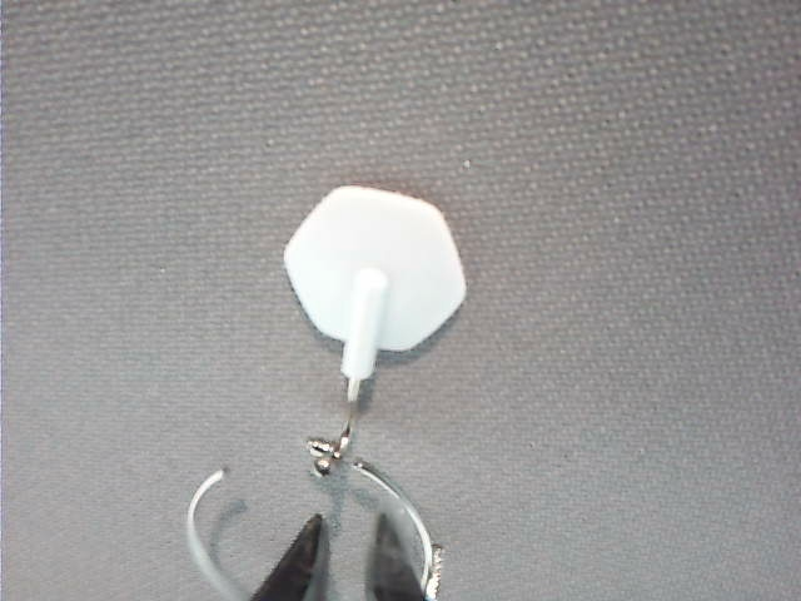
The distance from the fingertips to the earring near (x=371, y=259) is 45 mm.
